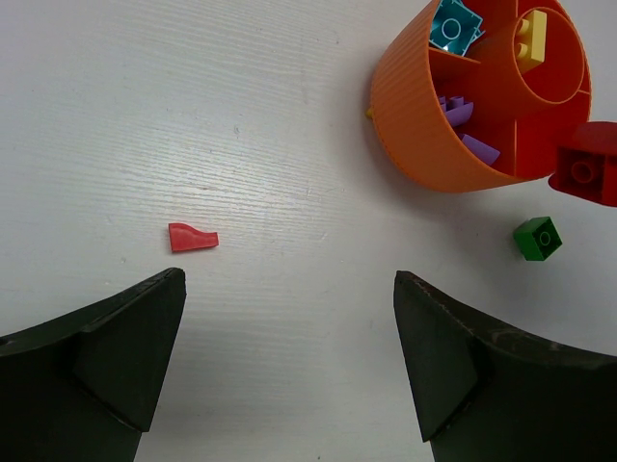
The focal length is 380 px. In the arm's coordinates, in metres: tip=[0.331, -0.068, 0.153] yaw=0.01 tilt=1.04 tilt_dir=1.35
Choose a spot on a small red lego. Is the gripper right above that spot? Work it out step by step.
Small red lego: pixel (185, 238)
Going straight down, the gripper lands at: (227, 276)
Offset right in the picture ≈ -0.032 m
Offset up in the picture ≈ 0.025 m
Picture right, in the arm's axes = (cos(yaw), sin(yaw)) = (cos(0.01), sin(0.01)) = (1.000, 0.010)
Picture up, in the arm's axes = (-sin(yaw), cos(yaw)) = (-0.010, 1.000)
Move = offset right × picture right + offset up × picture up = -0.032 × (1.000, 0.010) + 0.025 × (-0.010, 1.000) = (-0.032, 0.025) m
Goal = tip + move = (0.331, -0.068) + (-0.032, 0.025) = (0.299, -0.043) m
Distance to move = √((-0.032)² + 0.025²) = 0.041 m
Lined up (within 0.02 m)? 0.041 ≥ 0.02, so no
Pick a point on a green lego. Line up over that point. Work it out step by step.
Green lego: pixel (536, 236)
Going straight down, the gripper lands at: (227, 276)
Offset right in the picture ≈ 0.288 m
Offset up in the picture ≈ 0.039 m
Picture right, in the arm's axes = (cos(yaw), sin(yaw)) = (cos(0.01), sin(0.01)) = (1.000, 0.010)
Picture up, in the arm's axes = (-sin(yaw), cos(yaw)) = (-0.010, 1.000)
Move = offset right × picture right + offset up × picture up = 0.288 × (1.000, 0.010) + 0.039 × (-0.010, 1.000) = (0.288, 0.042) m
Goal = tip + move = (0.331, -0.068) + (0.288, 0.042) = (0.619, -0.026) m
Distance to move = √(0.288² + 0.042²) = 0.291 m
Lined up to begin with (within 0.02 m)? 0.291 ≥ 0.02, so no
